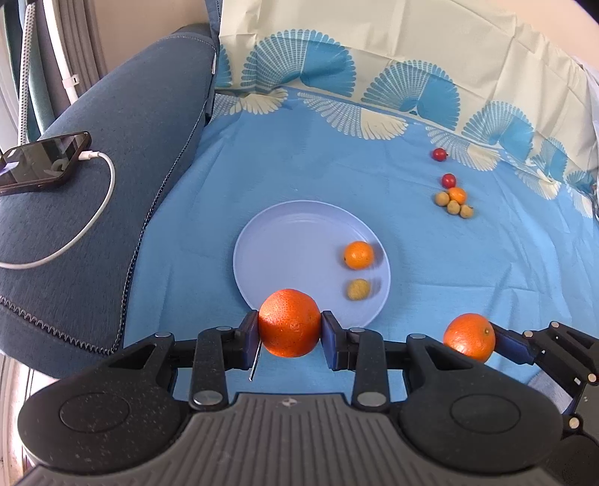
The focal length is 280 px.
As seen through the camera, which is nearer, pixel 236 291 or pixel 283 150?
pixel 236 291

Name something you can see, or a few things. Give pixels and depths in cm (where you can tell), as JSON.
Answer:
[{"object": "little yellowish fruit", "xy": [358, 289], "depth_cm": 32.1}, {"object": "blue patterned cloth", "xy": [300, 165], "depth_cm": 45.2}, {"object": "phone", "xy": [43, 163]}, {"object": "pale blue plate", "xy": [285, 247], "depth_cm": 35.3}]

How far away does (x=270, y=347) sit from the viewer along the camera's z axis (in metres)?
0.129

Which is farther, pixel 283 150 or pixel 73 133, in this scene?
pixel 283 150

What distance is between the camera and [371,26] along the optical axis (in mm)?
432

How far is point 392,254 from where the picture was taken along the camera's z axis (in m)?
0.379

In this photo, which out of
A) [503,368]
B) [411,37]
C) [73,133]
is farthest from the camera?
[411,37]

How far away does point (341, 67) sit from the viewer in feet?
1.663

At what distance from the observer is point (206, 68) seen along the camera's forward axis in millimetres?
452

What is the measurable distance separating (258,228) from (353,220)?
13.0cm

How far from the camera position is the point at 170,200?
1.144 feet

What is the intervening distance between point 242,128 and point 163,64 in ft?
0.650

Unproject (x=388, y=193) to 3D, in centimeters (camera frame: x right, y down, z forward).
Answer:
(16.1, -9.5, 44.4)

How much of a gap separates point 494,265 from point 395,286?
213 millimetres

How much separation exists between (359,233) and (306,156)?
18.2 cm

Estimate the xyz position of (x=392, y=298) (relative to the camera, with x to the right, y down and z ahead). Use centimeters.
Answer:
(13.0, 6.2, 34.0)

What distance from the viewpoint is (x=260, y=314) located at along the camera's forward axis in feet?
0.437

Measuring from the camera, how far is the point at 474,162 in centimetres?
54.0
